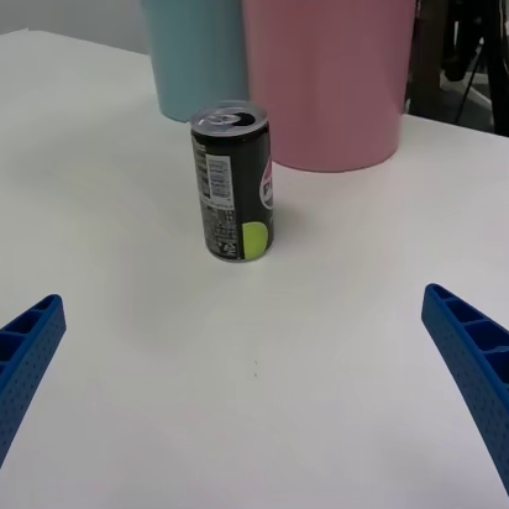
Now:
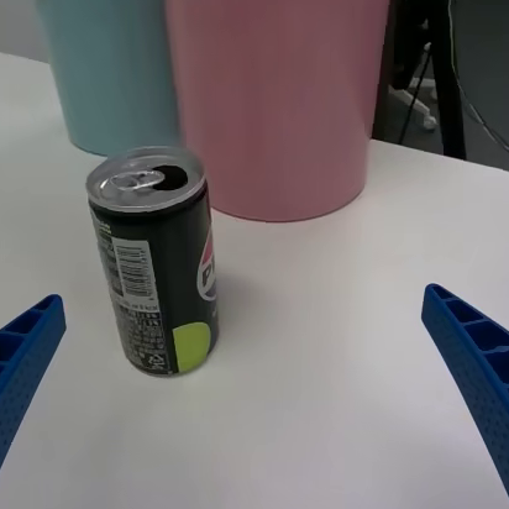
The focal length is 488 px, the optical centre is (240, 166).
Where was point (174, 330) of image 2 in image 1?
[243, 225]
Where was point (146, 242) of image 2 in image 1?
[228, 158]
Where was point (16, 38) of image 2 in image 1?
[102, 33]
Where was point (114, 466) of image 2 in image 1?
[201, 306]
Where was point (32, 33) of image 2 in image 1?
[116, 29]
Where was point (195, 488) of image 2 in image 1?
[254, 320]
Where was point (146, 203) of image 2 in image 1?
[229, 131]
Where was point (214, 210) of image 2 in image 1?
[274, 163]
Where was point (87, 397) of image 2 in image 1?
[181, 270]
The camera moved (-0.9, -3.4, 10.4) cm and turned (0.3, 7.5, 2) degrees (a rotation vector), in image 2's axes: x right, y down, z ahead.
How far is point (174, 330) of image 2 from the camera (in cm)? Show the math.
Same point in image 1: (243, 225)
Lens distortion: small
Without the rotation = (243, 225) rotated by (-0.3, -7.5, -2) degrees = (181, 229)
Shift in y = 229 − 330 = -101 px
Pixels from centre = 229 − 166 = 63 px
Depth = (focal length × move down − pixels from centre × move ahead) / shift = (488 × (-3.4) − 63 × 10.4) / (-101) = (-1659.2 − 655.2) / (-101) = -2314.4 / (-101) = 22.9 cm
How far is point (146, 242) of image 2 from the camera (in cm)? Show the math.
Same point in image 1: (228, 158)
Lens distortion: small
Without the rotation = (228, 158) rotated by (-0.3, -7.5, -2) degrees = (163, 162)
Shift in y = 162 − 242 = -80 px
Pixels from centre = 162 − 166 = -4 px
Depth = (focal length × move down − pixels from centre × move ahead) / shift = (488 × (-3.4) − (-4) × 10.4) / (-80) = (-1659.2 − (-41.6)) / (-80) = -1617.6 / (-80) = 20.2 cm
